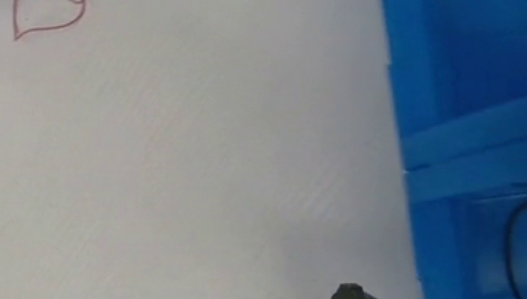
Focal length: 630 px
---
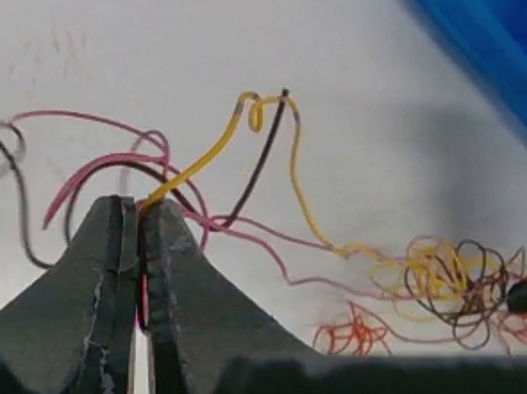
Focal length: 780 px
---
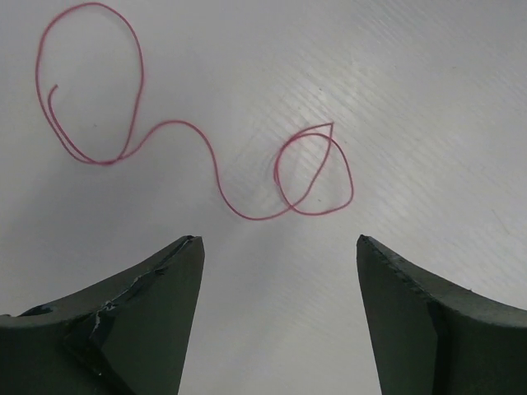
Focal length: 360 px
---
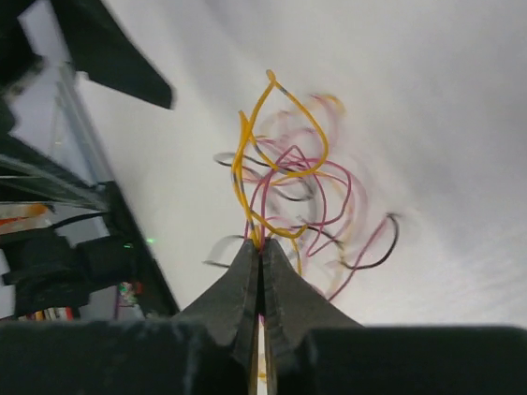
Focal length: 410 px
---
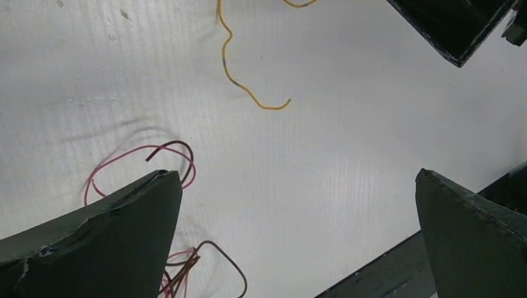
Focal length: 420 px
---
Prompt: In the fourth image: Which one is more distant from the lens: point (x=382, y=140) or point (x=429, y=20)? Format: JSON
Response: {"value": "point (x=382, y=140)"}

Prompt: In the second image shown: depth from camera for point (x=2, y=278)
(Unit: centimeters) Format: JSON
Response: {"value_cm": 47.1}

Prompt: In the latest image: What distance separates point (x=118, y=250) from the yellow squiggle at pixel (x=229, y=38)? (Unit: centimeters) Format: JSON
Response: {"value_cm": 18.0}

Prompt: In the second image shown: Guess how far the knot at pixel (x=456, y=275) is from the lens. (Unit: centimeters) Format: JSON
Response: {"value_cm": 68.8}

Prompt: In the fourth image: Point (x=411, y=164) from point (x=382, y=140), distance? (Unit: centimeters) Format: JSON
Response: {"value_cm": 2.1}

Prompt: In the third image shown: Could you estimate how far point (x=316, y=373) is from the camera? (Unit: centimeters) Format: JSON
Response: {"value_cm": 25.4}

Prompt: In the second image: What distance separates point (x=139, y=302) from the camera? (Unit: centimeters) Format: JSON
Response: {"value_cm": 9.5}

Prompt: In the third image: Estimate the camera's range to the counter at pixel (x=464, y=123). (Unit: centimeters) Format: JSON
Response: {"value_cm": 22.8}

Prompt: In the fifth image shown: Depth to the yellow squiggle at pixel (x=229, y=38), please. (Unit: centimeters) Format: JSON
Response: {"value_cm": 25.9}

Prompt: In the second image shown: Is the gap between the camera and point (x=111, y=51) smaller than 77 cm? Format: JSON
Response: {"value": true}

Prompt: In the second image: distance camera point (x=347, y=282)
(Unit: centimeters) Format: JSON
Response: {"value_cm": 62.2}

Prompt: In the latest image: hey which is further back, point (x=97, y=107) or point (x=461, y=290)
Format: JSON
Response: {"value": "point (x=97, y=107)"}

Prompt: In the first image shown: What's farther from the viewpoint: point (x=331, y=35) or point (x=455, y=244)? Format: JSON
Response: {"value": "point (x=331, y=35)"}

